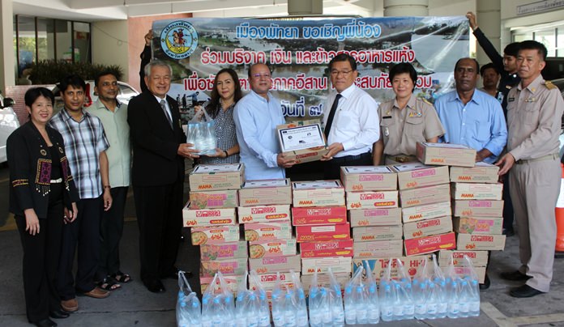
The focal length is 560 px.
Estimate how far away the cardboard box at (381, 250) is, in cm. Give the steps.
Endpoints: (353, 250), (403, 248)
Actual span ≈ 37.2 cm
Span in pixels = sqrt((403 - 353)^2 + (250 - 248)^2) = 50 px
Distance = focal length * actual span / span in pixels = 560 * 37.2 / 50 = 416.6 cm
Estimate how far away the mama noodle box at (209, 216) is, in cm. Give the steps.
Endpoints: (182, 214), (236, 214)
Actual span ≈ 38.4 cm
Span in pixels = 236 - 182 = 54 px
Distance = focal length * actual span / span in pixels = 560 * 38.4 / 54 = 398.2 cm
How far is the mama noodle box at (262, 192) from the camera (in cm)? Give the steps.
Endpoints: (238, 193), (291, 191)
Actual span ≈ 38.3 cm
Span in pixels = sqrt((291 - 238)^2 + (193 - 191)^2) = 53 px
Distance = focal length * actual span / span in pixels = 560 * 38.3 / 53 = 404.7 cm
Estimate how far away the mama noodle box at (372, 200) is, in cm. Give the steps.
Endpoints: (346, 200), (398, 199)
Actual span ≈ 38.4 cm
Span in pixels = sqrt((398 - 346)^2 + (200 - 199)^2) = 52 px
Distance = focal length * actual span / span in pixels = 560 * 38.4 / 52 = 413.5 cm
